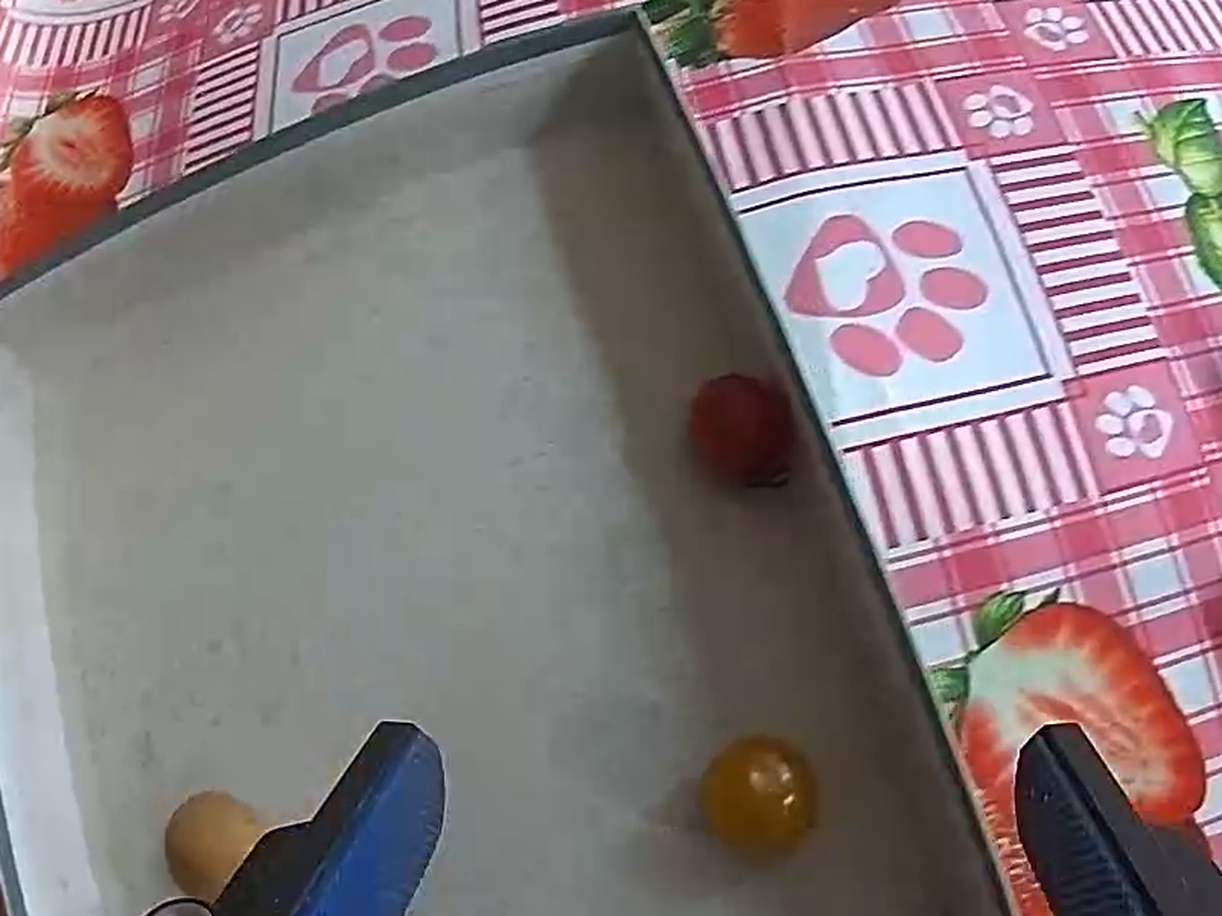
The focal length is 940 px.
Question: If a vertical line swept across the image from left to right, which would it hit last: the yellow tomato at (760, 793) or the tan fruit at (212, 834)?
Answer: the yellow tomato

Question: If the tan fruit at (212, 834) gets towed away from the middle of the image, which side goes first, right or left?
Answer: left

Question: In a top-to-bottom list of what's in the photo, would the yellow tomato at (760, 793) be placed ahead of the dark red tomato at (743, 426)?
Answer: no

